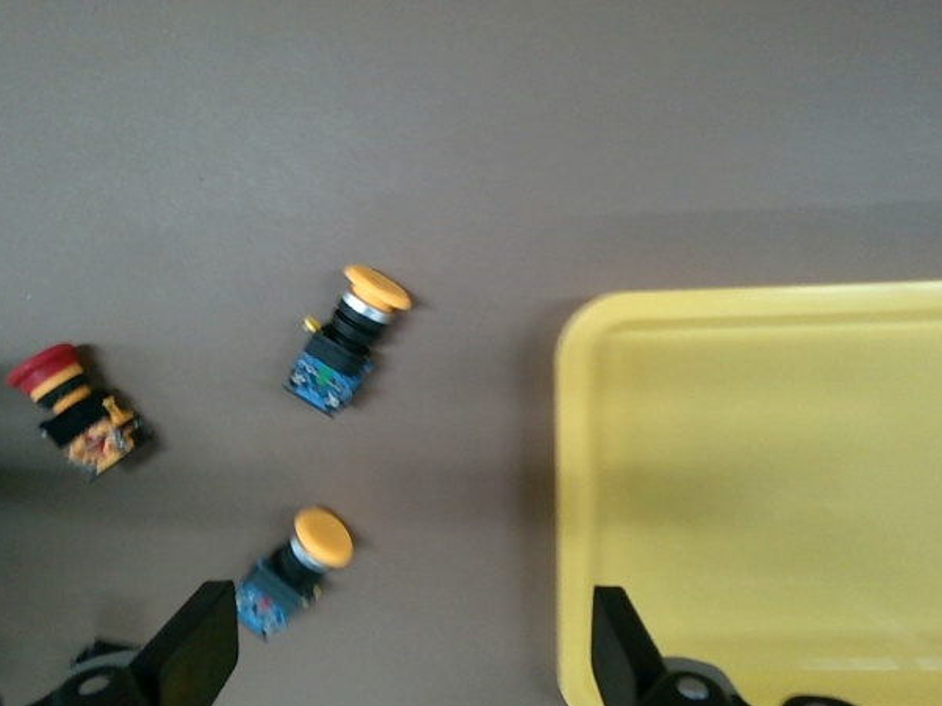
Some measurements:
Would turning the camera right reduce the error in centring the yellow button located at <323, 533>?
No

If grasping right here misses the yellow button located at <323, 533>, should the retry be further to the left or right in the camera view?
Left

